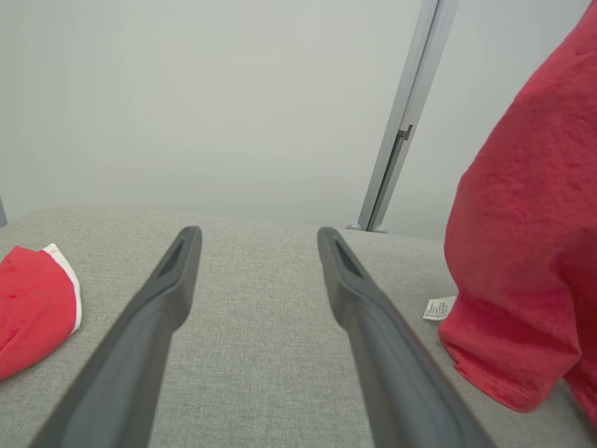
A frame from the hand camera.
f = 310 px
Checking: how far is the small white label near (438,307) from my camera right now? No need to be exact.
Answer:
0.34 meters
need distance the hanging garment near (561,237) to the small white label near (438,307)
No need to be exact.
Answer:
0.16 meters
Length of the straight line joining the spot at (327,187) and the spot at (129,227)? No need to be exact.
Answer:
0.48 meters
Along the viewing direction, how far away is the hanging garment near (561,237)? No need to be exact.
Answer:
0.19 meters
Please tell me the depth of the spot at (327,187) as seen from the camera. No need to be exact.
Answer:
0.77 meters
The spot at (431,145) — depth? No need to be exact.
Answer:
0.74 meters
